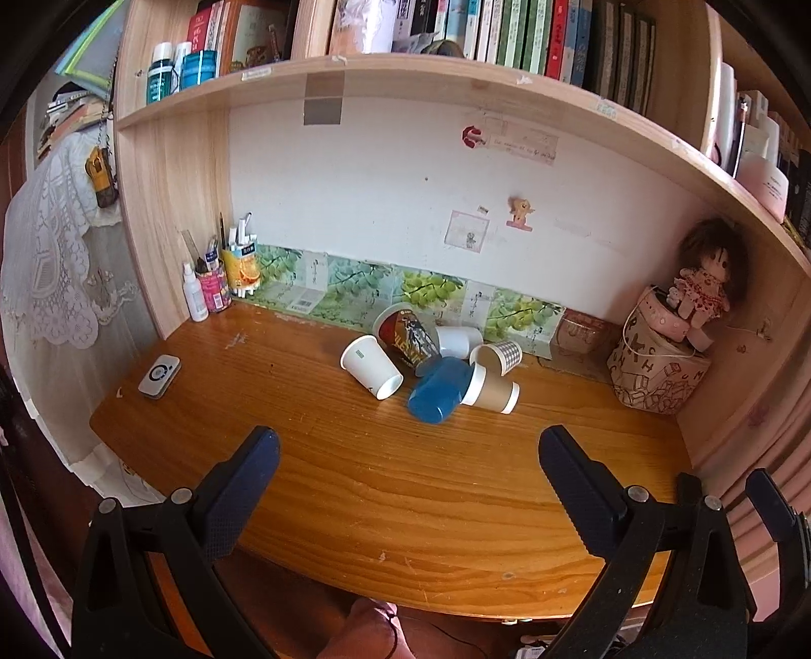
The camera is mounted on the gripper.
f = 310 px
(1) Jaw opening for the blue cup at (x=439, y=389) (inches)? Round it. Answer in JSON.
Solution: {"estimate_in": 3}
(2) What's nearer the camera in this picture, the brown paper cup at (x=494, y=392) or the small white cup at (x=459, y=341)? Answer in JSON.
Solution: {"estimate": "brown paper cup"}
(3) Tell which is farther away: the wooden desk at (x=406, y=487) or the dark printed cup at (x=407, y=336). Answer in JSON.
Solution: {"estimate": "dark printed cup"}
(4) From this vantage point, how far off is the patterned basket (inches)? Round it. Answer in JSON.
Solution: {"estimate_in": 18}
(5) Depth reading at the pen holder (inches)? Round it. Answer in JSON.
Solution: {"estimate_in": 23}
